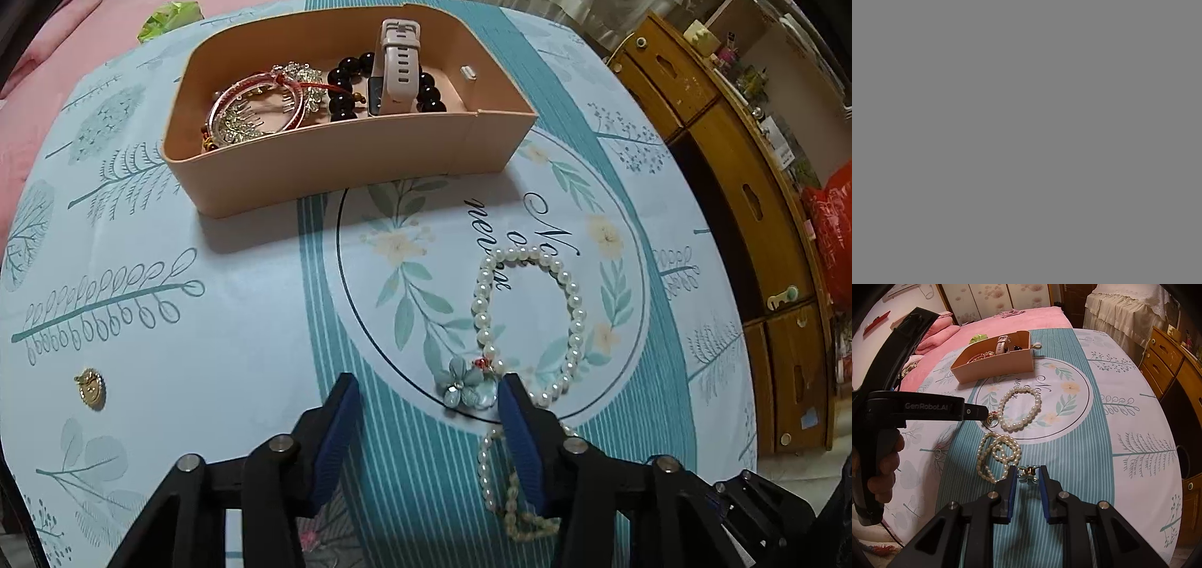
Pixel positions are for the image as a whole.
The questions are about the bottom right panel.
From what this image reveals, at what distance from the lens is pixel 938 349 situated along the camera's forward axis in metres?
1.008

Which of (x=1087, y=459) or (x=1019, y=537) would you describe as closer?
(x=1019, y=537)

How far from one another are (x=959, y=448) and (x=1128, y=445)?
238 millimetres

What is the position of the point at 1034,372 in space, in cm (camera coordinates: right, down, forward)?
(1.3, -11.8, 23.4)

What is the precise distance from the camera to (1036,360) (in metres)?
0.253

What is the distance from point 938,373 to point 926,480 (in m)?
0.357

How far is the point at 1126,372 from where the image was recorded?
0.667 feet

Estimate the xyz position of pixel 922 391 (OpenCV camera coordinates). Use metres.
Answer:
(-0.334, -0.138, 0.314)

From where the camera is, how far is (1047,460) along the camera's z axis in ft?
0.498

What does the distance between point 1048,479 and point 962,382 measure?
27.4cm

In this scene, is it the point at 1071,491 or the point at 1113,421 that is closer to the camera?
the point at 1071,491

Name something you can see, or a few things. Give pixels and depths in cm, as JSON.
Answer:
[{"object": "pink bed", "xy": [1022, 321], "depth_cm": 85.8}, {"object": "small blue flower hair clip", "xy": [1027, 475], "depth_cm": 12.1}]

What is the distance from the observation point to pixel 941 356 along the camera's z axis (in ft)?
2.670

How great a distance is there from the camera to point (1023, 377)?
0.758ft

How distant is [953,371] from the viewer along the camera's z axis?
9.05 inches

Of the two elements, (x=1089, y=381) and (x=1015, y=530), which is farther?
(x=1089, y=381)

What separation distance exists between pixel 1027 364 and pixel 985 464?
0.187 meters

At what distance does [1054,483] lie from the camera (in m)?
0.093
